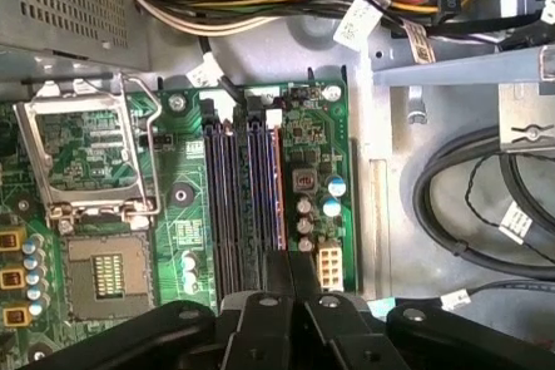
**Question:** gripper aperture needed for the processor socket?
(A) 2.7 centimeters (B) 3.9 centimeters (C) 5.5 centimeters (D) 8.0 centimeters
**Answer:** (B) 3.9 centimeters

**Question:** How far off is the motherboard from whoever took this picture?
(A) 23.0 centimeters (B) 100.5 centimeters (C) 48.1 centimeters
**Answer:** (A) 23.0 centimeters

**Question:** Which is farther from the spot the photo was taken from, the ram or the processor socket?
(A) the processor socket (B) the ram
**Answer:** (A) the processor socket

**Question:** What's the 3D distance the processor socket located at (110, 269) to the ram located at (278, 187)?
(A) 16.7 centimeters (B) 5.4 centimeters (C) 29.4 centimeters (D) 9.5 centimeters
**Answer:** (D) 9.5 centimeters

